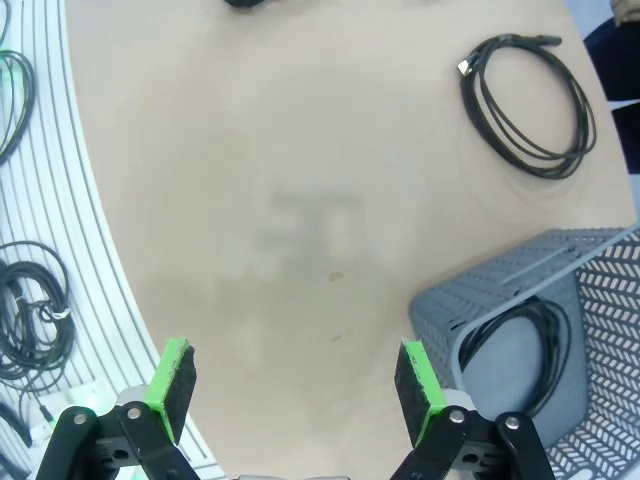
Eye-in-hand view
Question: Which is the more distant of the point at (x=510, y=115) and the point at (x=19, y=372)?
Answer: point at (x=19, y=372)

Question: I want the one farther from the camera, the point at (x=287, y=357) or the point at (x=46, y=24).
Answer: point at (x=46, y=24)

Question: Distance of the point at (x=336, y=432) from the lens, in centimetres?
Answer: 34.2

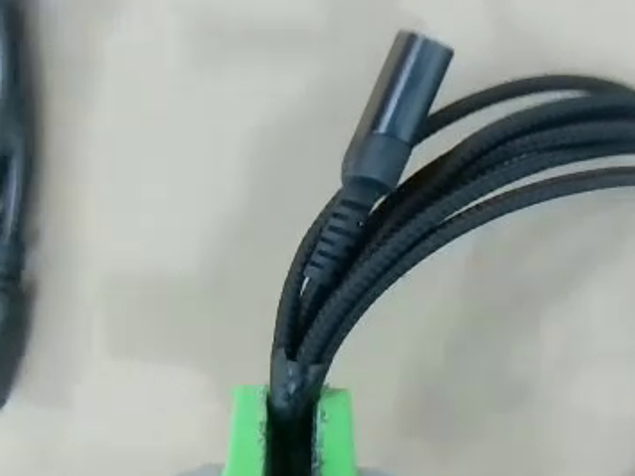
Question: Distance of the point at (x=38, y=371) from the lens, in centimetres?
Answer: 19.9

